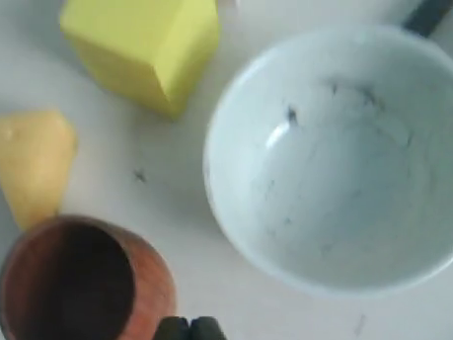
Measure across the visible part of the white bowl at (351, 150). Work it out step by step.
Real span ≈ 12.5 cm
Edges: (351, 28), (351, 294)
Span in the image = 294 - 28 = 266 px
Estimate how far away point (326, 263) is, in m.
0.25
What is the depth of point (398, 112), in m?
0.25
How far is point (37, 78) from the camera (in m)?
0.33
